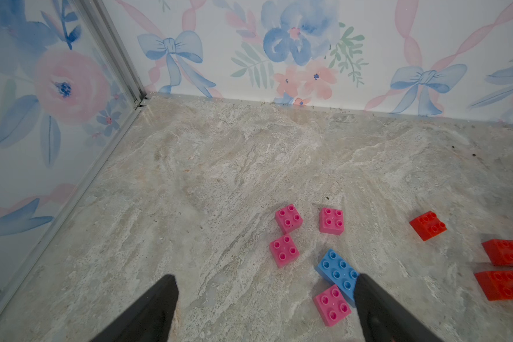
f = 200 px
Which way should I push the blue brick seen at (x=333, y=268) to get it closer to the long red block seen at (x=499, y=246): left or right, from the camera's view? right
If I'm facing the camera, should I look to my right or left of the blue brick seen at (x=333, y=268) to find the long red block seen at (x=499, y=246)? left
